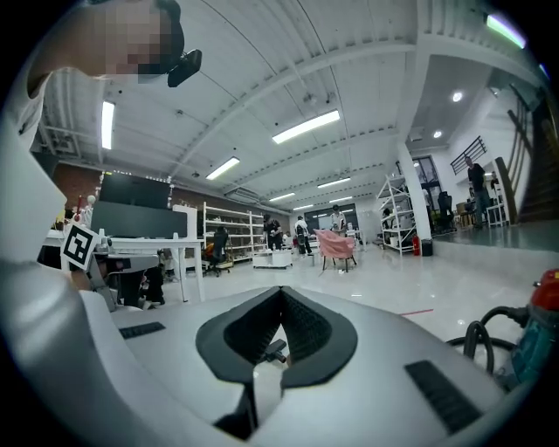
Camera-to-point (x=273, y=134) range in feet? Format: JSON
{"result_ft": 8.2}
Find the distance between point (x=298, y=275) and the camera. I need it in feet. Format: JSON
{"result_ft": 7.9}
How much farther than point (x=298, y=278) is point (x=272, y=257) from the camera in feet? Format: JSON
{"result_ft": 3.3}
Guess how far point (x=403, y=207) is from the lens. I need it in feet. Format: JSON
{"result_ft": 10.4}
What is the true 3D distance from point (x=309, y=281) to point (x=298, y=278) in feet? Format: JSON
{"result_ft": 0.9}
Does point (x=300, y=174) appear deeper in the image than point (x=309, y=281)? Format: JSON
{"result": true}
